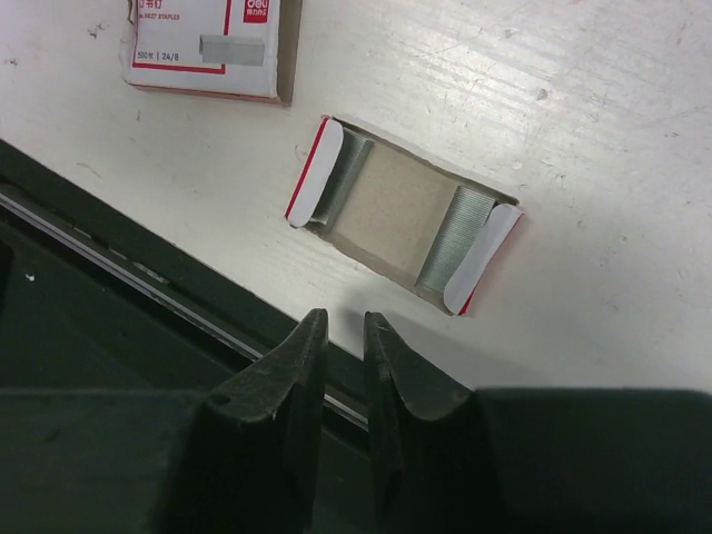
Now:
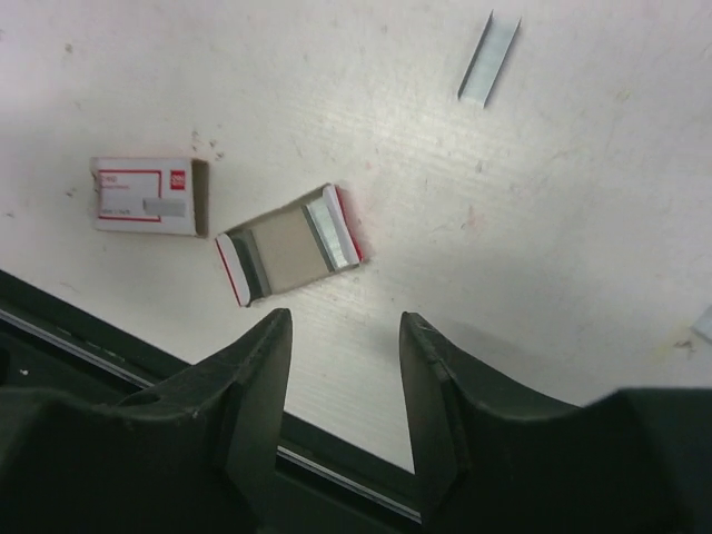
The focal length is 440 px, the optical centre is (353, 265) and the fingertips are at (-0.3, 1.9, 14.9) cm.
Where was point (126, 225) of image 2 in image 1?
[172, 78]
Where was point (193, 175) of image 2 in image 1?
[281, 1]
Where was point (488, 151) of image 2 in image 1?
out of view
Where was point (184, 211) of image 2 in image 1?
[261, 58]
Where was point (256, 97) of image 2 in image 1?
out of view
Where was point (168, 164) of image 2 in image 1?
out of view
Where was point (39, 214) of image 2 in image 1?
[51, 62]
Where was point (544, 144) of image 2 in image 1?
out of view
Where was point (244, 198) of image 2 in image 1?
[348, 51]
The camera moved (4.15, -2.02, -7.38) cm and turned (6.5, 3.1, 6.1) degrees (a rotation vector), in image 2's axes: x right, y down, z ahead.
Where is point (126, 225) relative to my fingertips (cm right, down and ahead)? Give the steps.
Match in image 1: (172, 78)
Lens distortion: small
With the camera's turn undone = (172, 78) rotated by (-6.5, -3.1, -6.1) degrees = (135, 151)
Parallax in y = 151 - 225 = -74 px
Pixels from centre = 151 - 265 = -114 px
Depth = (focal length × move down - pixels from centre × move ahead) / parallax = (440 × (-2.02) - (-114) × (-7.38)) / (-74) = (-888.8 - 841.32) / (-74) = -1730.12 / (-74) = 23.4 cm
Right of the camera = (x - centre x) × depth / focal length = (126 - 353) × 23.4 / 440 = -12.1 cm
Down from the camera = (y - centre y) × depth / focal length = (225 - 265) × 23.4 / 440 = -2.1 cm
Offset = (right, down, depth) - fingertips = (-12.1, -2.1, 23.4) - (-0.3, 1.9, 14.9) = (-11.8, -4.0, 8.5) cm
Between the fingers? no
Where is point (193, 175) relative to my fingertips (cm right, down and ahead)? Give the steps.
Match in image 1: (281, 1)
Lens distortion: small
With the camera's turn undone = (281, 1) rotated by (-6.5, -3.1, -6.1) degrees = (237, 72)
Parallax in y = 72 - 175 = -103 px
Pixels from centre = 72 - 265 = -193 px
Depth = (focal length × move down - pixels from centre × move ahead) / parallax = (440 × (-2.02) - (-193) × (-7.38)) / (-103) = (-888.8 - 1424.34) / (-103) = -2313.14 / (-103) = 22.5 cm
Right of the camera ≈ -8.3 cm
Down from the camera ≈ -4.6 cm
Offset = (right, down, depth) - fingertips = (-8.3, -4.6, 22.5) - (-0.3, 1.9, 14.9) = (-8.0, -6.5, 7.6) cm
Between the fingers? no
